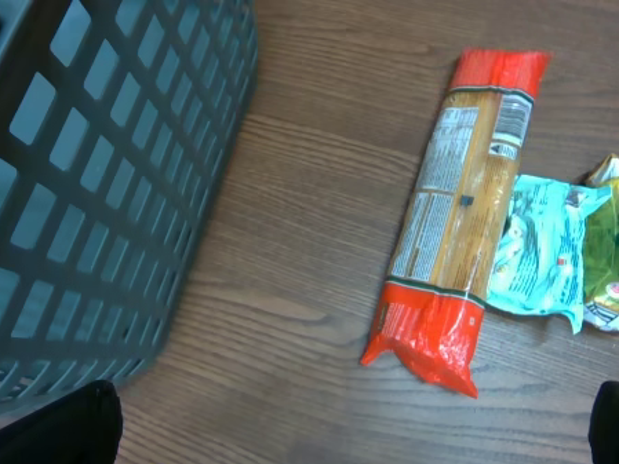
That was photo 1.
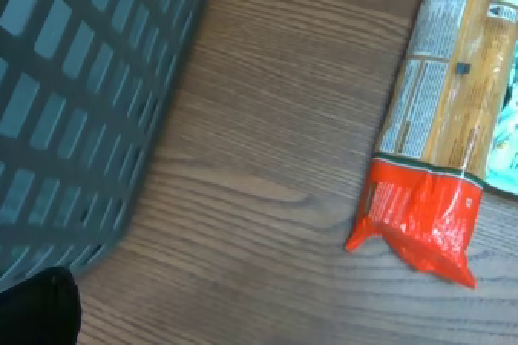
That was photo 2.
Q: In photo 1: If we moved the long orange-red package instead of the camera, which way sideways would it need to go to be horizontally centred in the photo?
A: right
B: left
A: B
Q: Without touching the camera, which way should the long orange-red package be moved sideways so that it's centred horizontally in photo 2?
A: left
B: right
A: A
